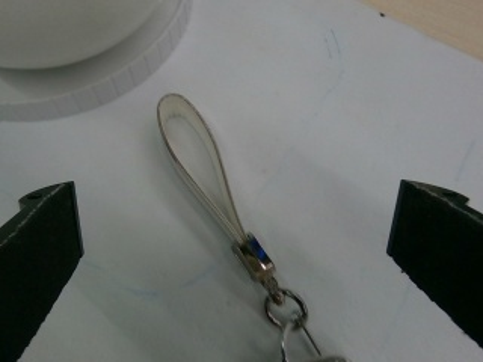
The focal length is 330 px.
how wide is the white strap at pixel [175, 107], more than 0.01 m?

yes

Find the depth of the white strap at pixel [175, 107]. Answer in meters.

~0.167 m

